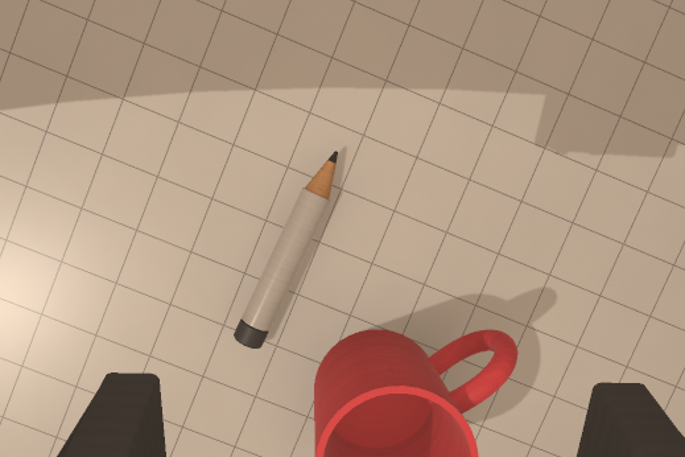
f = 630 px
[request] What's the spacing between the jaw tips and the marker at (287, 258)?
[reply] Approx. 8.2in.
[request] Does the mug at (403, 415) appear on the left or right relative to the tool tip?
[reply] Right.
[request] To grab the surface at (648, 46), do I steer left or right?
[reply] Right.
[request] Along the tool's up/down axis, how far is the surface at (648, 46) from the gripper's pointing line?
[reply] Up by 1.1in.
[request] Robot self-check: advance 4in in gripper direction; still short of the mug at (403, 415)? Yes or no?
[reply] Yes.
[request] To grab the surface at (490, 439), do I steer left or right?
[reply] Right.
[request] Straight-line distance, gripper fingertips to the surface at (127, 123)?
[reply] Approx. 9.9in.
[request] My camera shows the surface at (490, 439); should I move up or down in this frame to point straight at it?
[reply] Down.
